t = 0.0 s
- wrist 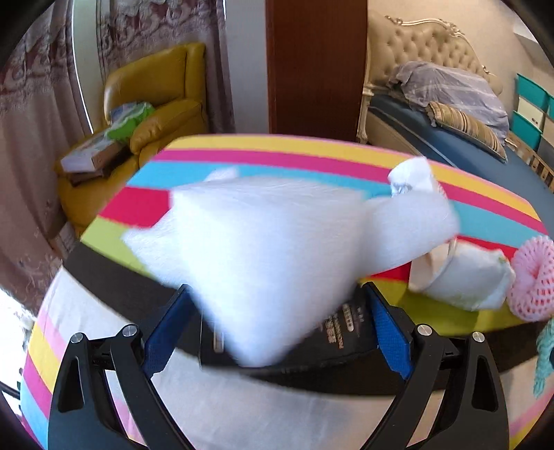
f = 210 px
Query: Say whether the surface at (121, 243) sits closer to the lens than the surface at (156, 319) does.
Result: No
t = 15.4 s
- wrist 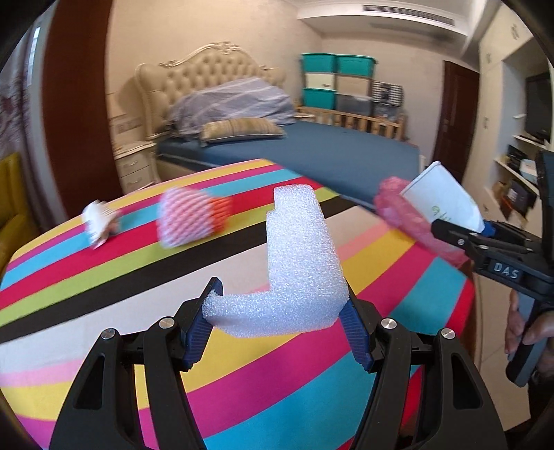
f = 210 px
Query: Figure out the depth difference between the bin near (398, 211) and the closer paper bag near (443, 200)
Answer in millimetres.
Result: 155 mm
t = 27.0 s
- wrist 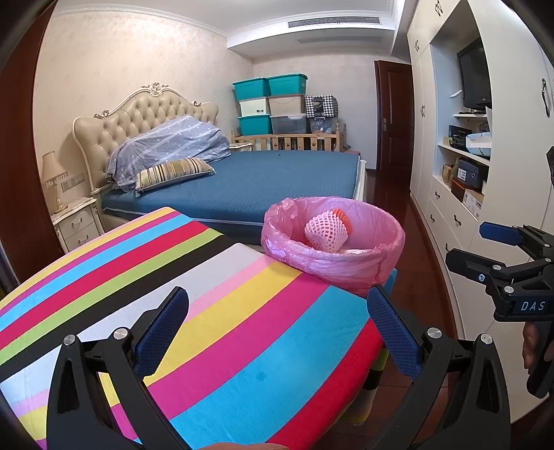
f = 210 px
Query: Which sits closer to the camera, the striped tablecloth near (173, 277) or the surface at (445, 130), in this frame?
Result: The striped tablecloth near (173, 277)
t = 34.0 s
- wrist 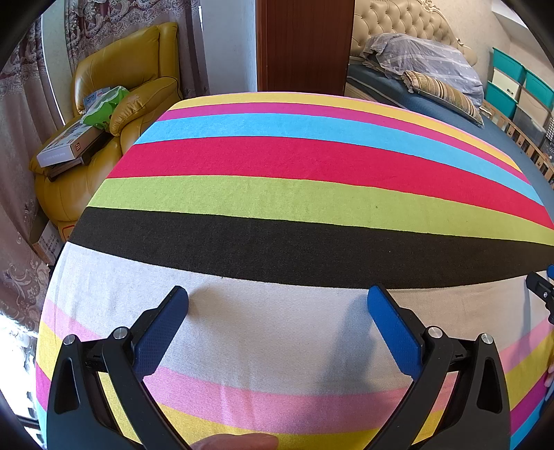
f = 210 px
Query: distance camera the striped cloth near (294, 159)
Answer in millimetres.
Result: 182 mm
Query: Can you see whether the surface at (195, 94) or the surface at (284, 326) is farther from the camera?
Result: The surface at (195, 94)
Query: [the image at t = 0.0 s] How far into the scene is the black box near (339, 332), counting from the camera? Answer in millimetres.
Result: 88 mm
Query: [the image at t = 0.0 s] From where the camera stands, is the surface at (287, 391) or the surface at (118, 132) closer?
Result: The surface at (287, 391)
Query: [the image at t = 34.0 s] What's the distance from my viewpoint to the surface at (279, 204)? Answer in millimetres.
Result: 150 mm
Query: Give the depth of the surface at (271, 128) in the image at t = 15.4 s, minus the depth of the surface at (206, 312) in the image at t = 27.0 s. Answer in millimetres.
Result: 1095 mm
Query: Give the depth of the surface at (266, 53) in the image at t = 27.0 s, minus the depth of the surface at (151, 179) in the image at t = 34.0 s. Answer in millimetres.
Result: 2918 mm
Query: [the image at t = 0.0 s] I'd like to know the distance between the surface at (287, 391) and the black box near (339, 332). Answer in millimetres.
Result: 54 mm
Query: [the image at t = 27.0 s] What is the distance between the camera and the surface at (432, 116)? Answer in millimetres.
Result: 1330 mm
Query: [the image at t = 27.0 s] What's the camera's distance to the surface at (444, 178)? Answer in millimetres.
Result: 1248 mm
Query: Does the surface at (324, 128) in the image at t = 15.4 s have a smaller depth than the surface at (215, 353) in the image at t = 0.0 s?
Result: No
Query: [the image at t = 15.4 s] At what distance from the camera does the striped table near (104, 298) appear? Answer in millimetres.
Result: 183 mm
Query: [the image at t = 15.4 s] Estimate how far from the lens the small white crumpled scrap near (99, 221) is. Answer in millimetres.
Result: 248 mm
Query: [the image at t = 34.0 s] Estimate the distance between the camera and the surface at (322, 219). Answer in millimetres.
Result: 141 mm
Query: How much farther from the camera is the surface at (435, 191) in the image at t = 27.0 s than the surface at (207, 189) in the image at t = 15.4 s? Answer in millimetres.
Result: 1004 mm
